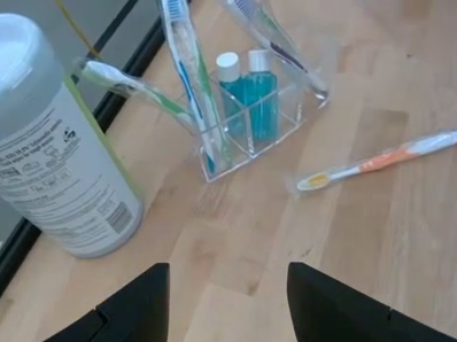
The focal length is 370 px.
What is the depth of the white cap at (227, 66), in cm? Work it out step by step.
Real size ≈ 2.8 cm
Endpoints: (226, 53), (230, 82)
Apparent size = √((230 - 226)² + (82 - 53)²) = 29 px
Depth = focal length × real size / apparent size = 370 × 2.8 / 29 = 35.7 cm
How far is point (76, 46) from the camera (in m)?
2.15
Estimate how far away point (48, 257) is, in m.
0.41
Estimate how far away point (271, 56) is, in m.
0.38
